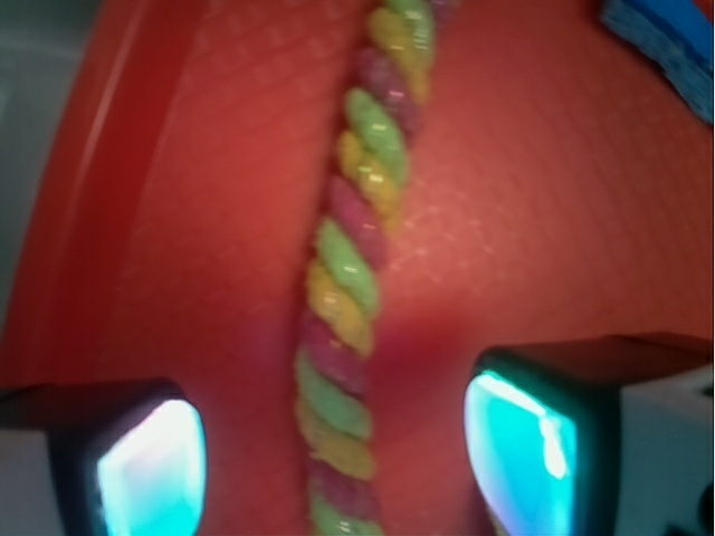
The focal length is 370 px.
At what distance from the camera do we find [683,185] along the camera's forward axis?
0.338ft

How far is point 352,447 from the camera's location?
0.087m

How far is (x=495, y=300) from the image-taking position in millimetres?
98

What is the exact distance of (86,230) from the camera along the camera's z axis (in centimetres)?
7.9

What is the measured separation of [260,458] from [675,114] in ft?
0.521

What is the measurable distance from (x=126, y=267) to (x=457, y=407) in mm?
93

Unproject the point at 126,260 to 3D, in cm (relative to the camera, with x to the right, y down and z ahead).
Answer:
(-5.3, -0.3, 9.0)

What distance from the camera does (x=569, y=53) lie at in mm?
99

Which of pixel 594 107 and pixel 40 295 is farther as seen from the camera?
pixel 594 107

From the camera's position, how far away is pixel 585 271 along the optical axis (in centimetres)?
10.0

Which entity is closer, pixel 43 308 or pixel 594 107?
pixel 43 308

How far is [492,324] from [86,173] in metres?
0.104

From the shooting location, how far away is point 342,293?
3.26 inches

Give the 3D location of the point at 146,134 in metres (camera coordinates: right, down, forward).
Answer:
(-0.047, -0.034, 0.087)

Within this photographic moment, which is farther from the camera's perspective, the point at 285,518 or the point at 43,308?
the point at 285,518

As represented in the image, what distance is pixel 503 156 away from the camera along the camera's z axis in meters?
0.098

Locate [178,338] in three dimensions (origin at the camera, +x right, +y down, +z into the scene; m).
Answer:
(-0.041, 0.016, 0.092)

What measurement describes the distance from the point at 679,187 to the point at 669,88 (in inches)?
1.24

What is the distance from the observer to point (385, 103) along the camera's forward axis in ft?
0.277

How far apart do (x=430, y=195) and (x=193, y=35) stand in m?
0.073

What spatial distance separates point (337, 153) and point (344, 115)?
0.033ft
